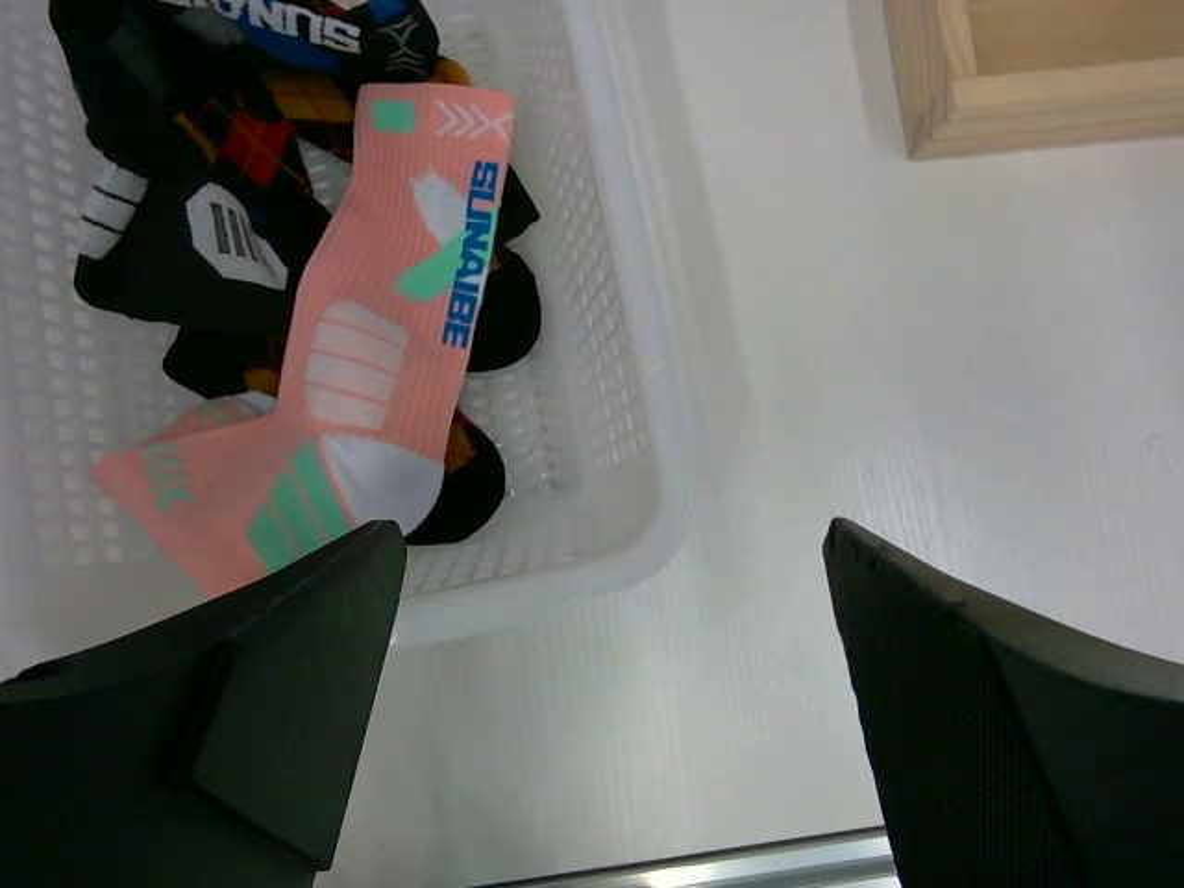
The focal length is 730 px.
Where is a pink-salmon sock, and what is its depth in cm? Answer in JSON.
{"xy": [235, 498], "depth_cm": 28.8}
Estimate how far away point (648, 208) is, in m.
0.39
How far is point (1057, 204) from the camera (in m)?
0.39
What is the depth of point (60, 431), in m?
0.29
